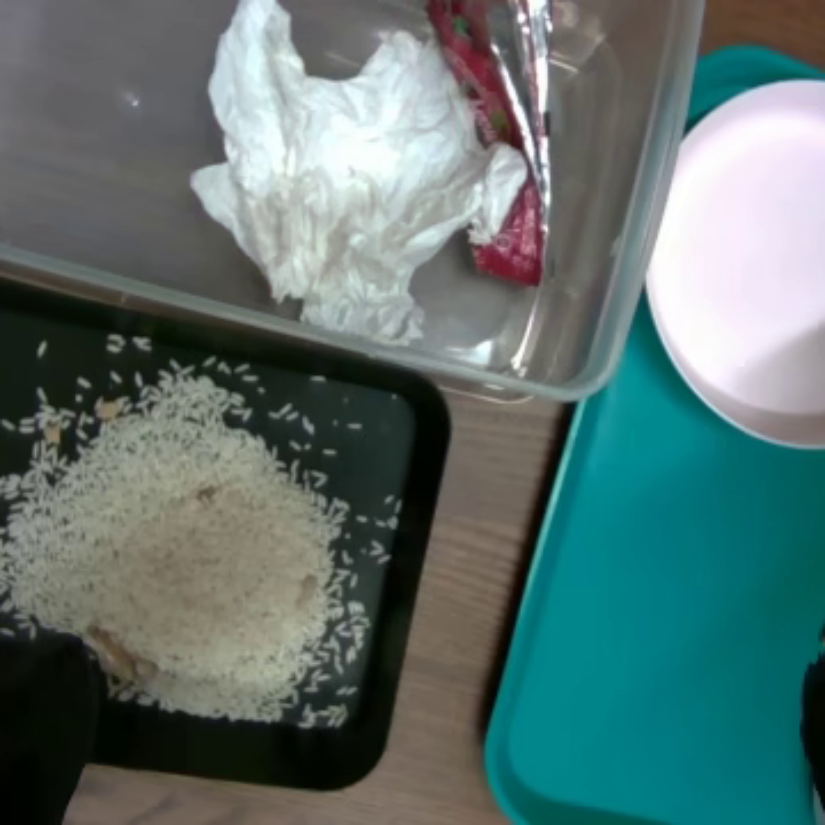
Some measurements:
### Am I, at my fingertips, closer than 430 mm to the large teal tray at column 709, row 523?
yes

